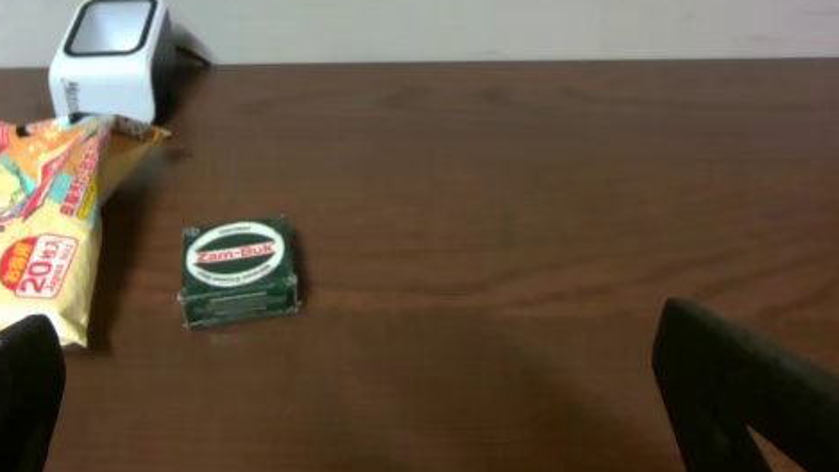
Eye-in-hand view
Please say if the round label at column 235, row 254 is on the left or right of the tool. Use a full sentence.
The round label at column 235, row 254 lies to the gripper's left.
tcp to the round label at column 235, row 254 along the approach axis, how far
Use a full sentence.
In the pointing direction, the distance still to close between the jaws and the round label at column 235, row 254 is 20.1 centimeters.
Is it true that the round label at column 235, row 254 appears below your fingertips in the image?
No.
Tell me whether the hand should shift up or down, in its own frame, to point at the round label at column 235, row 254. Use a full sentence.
To aim directly at the round label at column 235, row 254, the end effector must shift, in its own frame, down.
